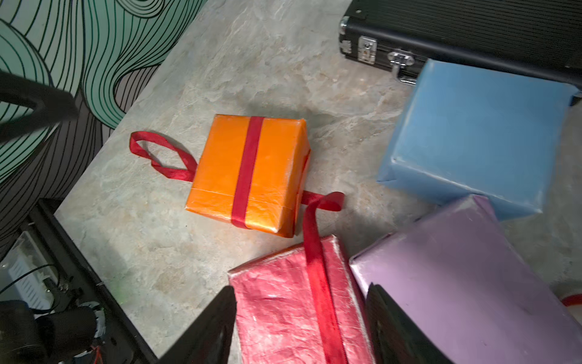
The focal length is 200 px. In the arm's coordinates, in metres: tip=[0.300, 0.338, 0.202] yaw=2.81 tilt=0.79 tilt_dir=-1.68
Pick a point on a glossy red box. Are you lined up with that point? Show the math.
Glossy red box: at (283, 302)
Spot straight below the gripper: (322, 271)
Gap right in the picture ≈ -0.043 m
Gap up in the picture ≈ -0.030 m
Picture right, in the arm's axes = (cos(yaw), sin(yaw)) = (cos(2.81), sin(2.81)) = (-0.946, 0.326)
Picture up, in the arm's axes = (-sin(yaw), cos(yaw)) = (-0.326, -0.946)
Move = gap right × picture right + gap up × picture up = -0.043 × (-0.946, 0.326) + (-0.030) × (-0.326, -0.946) = (0.050, 0.014) m
Target = tip + move = (0.300, 0.338) + (0.050, 0.014) = (0.350, 0.352) m
Distance to move = √(0.050² + 0.014²) = 0.052 m
Lined up (within 0.02 m)? 0.052 ≥ 0.02, so no
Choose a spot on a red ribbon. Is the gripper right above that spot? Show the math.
Red ribbon: at (318, 284)
Spot straight below the gripper: (322, 271)
Gap right in the picture ≈ -0.005 m
Gap up in the picture ≈ -0.011 m
Picture right, in the arm's axes = (cos(yaw), sin(yaw)) = (cos(2.81), sin(2.81)) = (-0.946, 0.326)
Picture up, in the arm's axes = (-sin(yaw), cos(yaw)) = (-0.326, -0.946)
Move = gap right × picture right + gap up × picture up = -0.005 × (-0.946, 0.326) + (-0.011) × (-0.326, -0.946) = (0.008, 0.009) m
Target = tip + move = (0.300, 0.338) + (0.008, 0.009) = (0.308, 0.347) m
Distance to move = √(0.008² + 0.009²) = 0.012 m
Lined up (within 0.02 m)? 0.012 < 0.02, so yes
